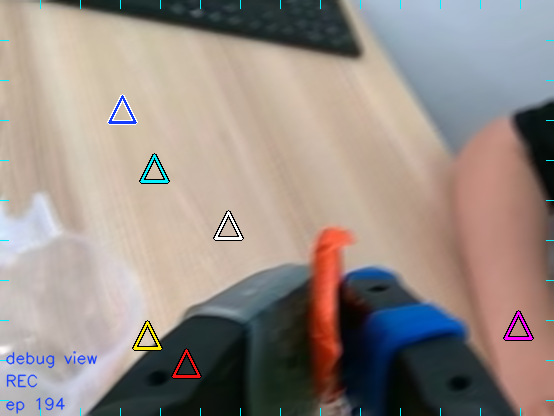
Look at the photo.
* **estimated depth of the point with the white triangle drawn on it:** 23.0 inches
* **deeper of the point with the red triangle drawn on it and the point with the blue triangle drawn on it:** the point with the blue triangle drawn on it
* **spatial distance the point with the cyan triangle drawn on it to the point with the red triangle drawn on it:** 20.4 inches
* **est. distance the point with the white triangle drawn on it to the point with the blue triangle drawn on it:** 5.4 inches
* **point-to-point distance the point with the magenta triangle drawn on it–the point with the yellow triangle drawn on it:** 11.0 inches
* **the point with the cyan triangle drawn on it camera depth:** 23.7 inches
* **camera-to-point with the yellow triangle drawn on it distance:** 19.2 inches
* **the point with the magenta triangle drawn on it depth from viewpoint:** 21.9 inches
